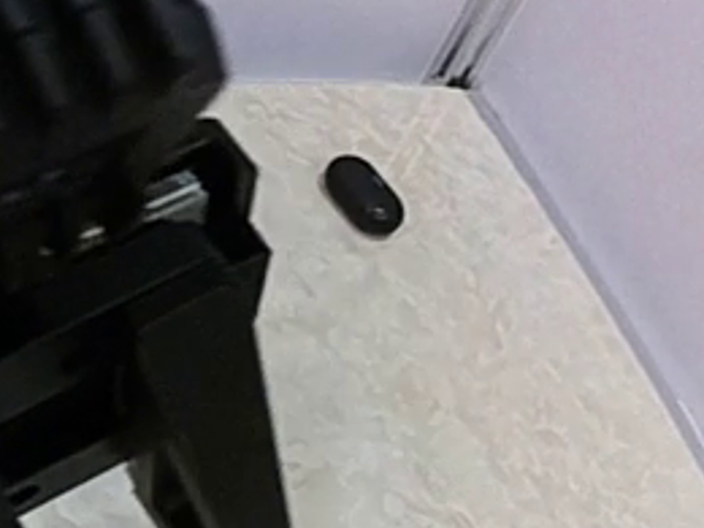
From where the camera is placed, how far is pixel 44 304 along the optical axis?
0.132 metres

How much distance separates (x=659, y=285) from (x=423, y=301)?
0.700ft

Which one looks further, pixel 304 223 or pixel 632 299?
pixel 632 299

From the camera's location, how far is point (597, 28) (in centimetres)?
72.9

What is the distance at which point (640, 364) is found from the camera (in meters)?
0.667

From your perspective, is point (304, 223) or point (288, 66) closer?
point (304, 223)

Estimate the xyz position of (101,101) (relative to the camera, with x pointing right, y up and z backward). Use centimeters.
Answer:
(-1.9, 1.3, -7.0)

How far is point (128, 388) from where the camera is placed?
146 millimetres

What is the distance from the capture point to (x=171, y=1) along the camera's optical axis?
0.071m

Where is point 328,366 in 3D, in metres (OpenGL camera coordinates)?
(-0.014, -0.061, -0.545)

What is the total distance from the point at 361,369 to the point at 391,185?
17.8 cm

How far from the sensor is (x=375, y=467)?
511mm

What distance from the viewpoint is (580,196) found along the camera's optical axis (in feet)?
2.507

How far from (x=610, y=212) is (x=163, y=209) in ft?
2.082

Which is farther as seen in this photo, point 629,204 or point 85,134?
point 629,204

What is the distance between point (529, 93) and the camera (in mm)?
804

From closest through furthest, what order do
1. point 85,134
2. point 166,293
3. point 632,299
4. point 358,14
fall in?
point 85,134 → point 166,293 → point 632,299 → point 358,14

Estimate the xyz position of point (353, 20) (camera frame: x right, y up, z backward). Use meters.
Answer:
(0.005, 0.208, -0.773)

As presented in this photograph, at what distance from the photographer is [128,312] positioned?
0.133m

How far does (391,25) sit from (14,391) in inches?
27.93

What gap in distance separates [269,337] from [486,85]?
40.9 cm

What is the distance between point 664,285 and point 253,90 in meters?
0.350

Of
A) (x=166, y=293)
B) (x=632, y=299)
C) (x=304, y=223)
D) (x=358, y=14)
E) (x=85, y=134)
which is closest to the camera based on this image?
(x=85, y=134)
